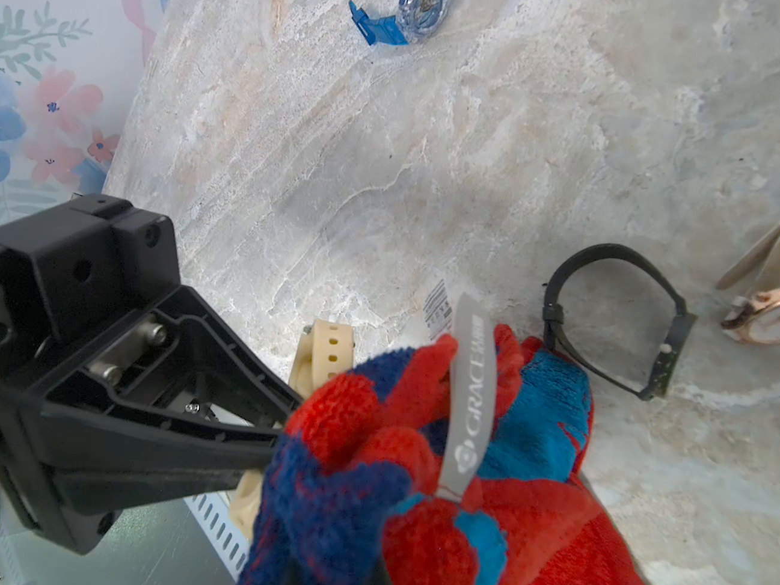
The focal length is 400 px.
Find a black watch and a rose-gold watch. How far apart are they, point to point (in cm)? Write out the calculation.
Black watch: pixel (597, 253), depth ≈ 22.8 cm
Rose-gold watch: pixel (777, 315), depth ≈ 17.9 cm
Difference in the image plane ≈ 6.0 cm
Depth difference = 22.8 - 17.9 = 4.9 cm
Distance = sqrt(difference in the image plane^2 + depth difference^2) = sqrt(6.0^2 + 4.9^2) = 7.7 cm
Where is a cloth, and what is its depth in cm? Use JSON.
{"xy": [356, 421], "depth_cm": 8.5}
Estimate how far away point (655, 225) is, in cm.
21.8
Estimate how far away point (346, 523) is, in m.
0.07
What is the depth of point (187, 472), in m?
0.12
